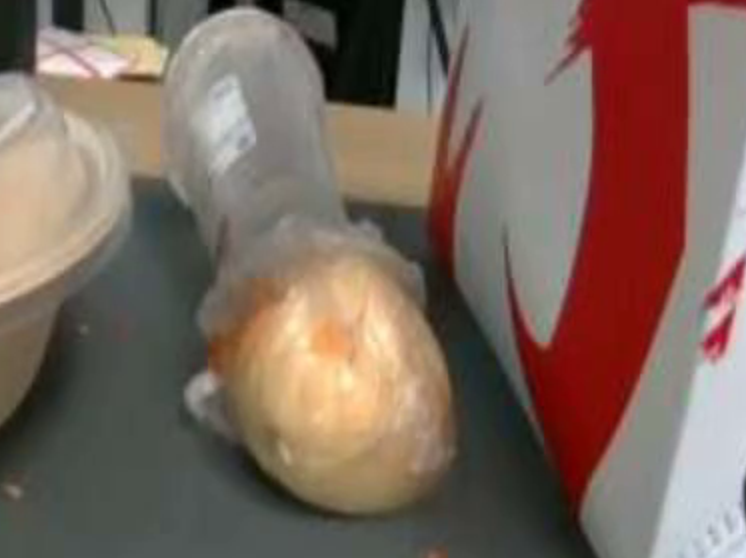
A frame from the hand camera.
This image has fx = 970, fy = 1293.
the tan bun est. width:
3 inches
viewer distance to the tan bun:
12 inches
